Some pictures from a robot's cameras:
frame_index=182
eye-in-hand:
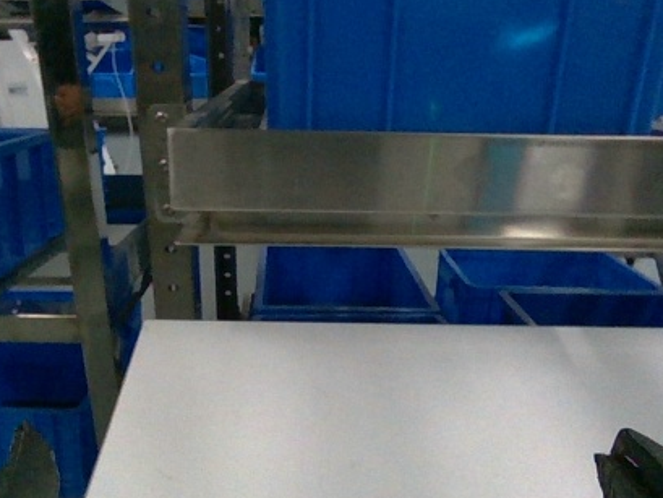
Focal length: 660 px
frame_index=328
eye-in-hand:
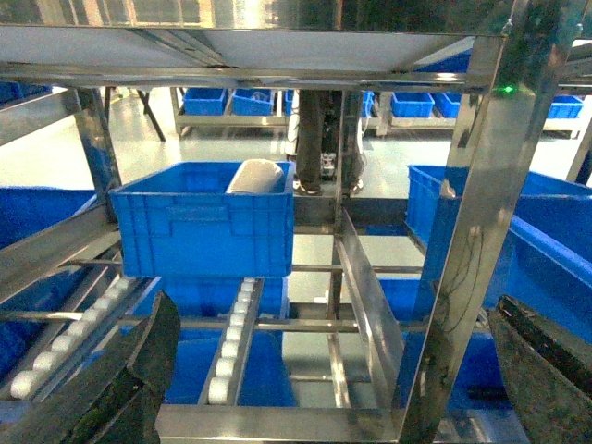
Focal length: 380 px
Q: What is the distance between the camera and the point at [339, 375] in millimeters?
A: Its depth is about 1069 millimetres.
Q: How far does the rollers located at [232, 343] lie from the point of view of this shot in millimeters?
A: About 526 millimetres.
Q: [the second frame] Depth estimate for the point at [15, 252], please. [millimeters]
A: Close to 712 millimetres.
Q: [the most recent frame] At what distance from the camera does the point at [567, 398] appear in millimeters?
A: 71 millimetres from the camera.
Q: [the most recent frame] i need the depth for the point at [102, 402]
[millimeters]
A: Depth: 70 millimetres.
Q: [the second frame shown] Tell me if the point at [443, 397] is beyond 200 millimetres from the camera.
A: Yep
